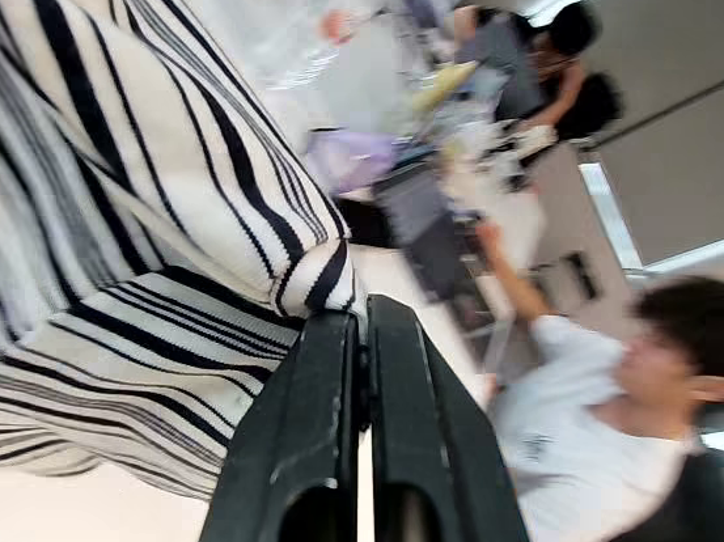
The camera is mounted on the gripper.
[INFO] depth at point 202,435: 5 in
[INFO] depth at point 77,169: 3 in
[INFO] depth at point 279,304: 3 in
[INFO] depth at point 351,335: 3 in
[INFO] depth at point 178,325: 4 in
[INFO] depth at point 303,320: 3 in
